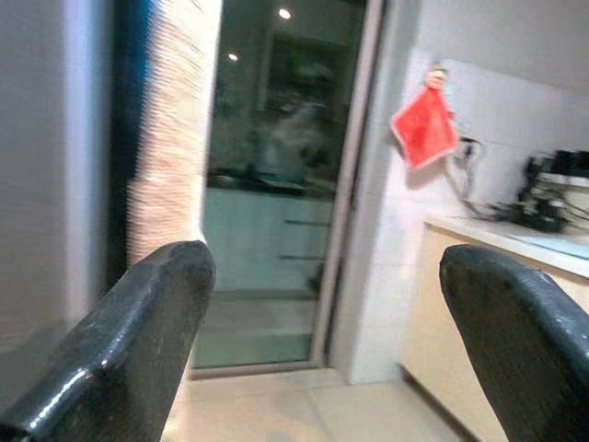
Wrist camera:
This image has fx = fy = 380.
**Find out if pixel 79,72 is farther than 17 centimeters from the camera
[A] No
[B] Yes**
[A] No

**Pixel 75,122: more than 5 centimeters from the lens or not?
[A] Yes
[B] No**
[A] Yes

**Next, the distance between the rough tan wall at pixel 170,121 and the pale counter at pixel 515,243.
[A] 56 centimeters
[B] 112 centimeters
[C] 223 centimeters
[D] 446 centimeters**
[B] 112 centimeters

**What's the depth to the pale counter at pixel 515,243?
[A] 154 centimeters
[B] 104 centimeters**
[B] 104 centimeters

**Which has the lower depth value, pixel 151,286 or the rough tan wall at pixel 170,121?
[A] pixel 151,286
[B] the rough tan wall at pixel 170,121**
[A] pixel 151,286

